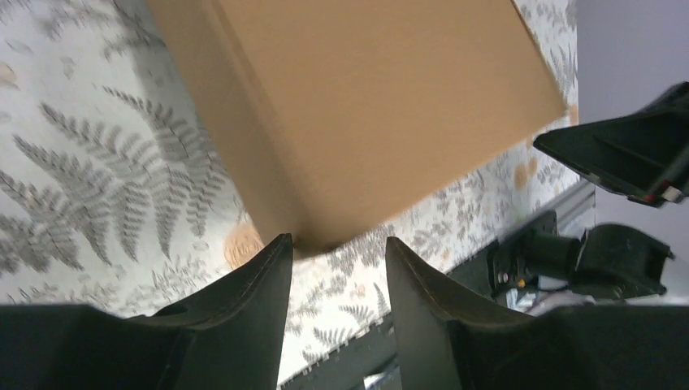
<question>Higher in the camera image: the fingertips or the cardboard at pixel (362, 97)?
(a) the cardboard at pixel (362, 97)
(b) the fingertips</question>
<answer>(a) the cardboard at pixel (362, 97)</answer>
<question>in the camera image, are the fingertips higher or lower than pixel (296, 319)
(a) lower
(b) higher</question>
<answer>(b) higher</answer>
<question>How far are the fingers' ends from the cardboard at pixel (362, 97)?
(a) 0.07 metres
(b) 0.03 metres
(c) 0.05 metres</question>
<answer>(a) 0.07 metres</answer>
